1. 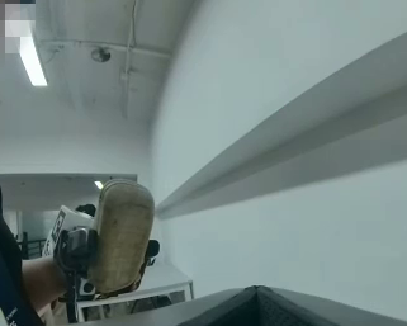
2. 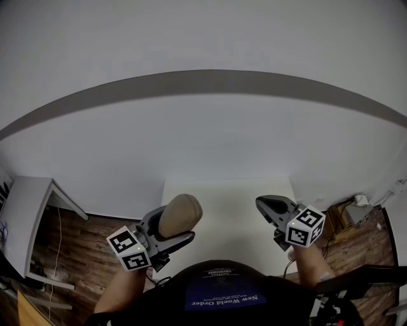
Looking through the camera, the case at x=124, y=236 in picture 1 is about 23 centimetres away.
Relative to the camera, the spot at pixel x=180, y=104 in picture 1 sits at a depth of 147 centimetres.
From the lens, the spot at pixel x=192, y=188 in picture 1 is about 143 centimetres away.
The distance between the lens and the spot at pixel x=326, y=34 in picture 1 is 32 centimetres.
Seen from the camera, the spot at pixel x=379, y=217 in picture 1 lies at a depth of 31 centimetres.
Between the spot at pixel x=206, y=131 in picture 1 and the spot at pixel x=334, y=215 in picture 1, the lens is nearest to the spot at pixel x=334, y=215 in picture 1.
